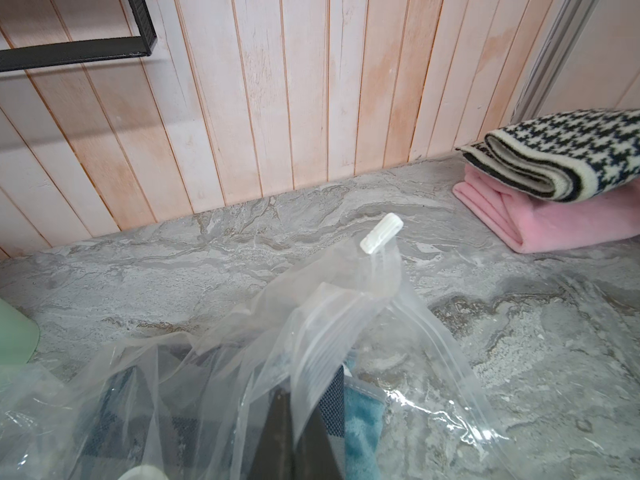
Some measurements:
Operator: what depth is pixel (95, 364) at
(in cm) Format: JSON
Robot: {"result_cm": 28.5}
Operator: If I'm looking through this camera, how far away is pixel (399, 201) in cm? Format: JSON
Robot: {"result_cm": 49.9}
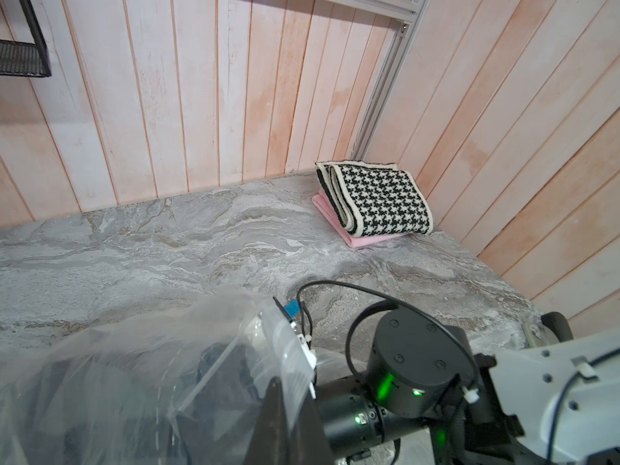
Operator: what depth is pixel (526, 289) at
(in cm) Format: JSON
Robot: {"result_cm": 63.8}
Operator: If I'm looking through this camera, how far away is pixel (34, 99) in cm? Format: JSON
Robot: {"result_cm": 35.0}
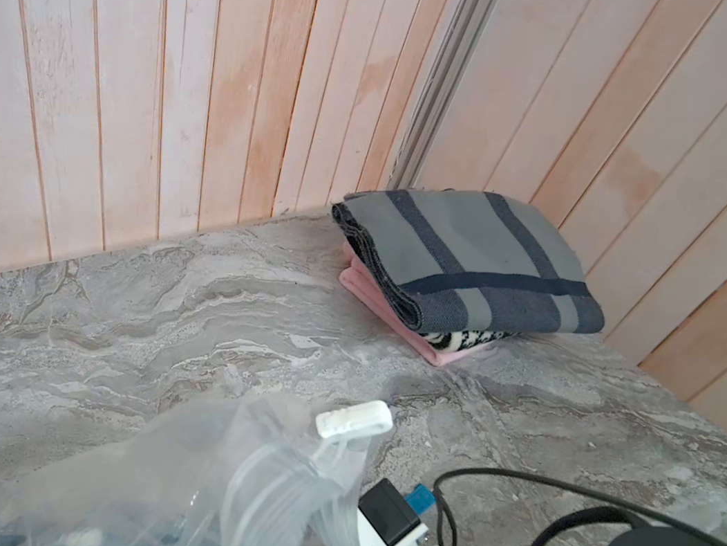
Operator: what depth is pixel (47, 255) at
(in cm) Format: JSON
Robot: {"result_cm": 47.7}
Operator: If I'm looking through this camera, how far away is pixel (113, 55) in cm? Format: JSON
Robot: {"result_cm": 44.8}
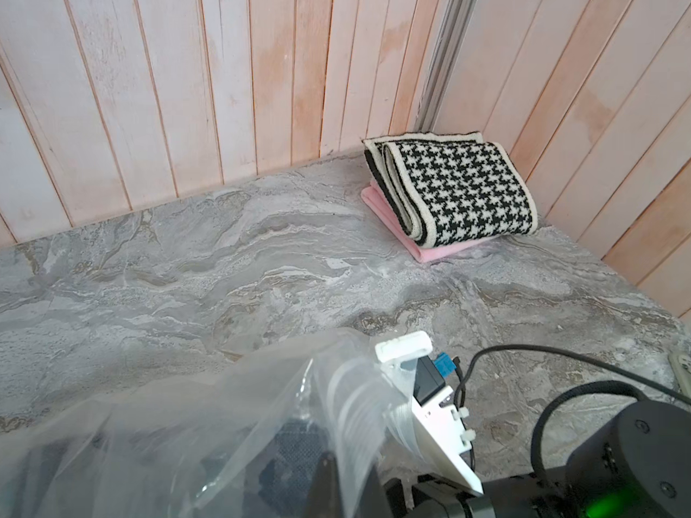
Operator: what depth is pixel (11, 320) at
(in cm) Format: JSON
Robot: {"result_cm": 38.8}
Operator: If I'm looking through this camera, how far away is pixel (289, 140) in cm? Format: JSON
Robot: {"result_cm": 64.0}
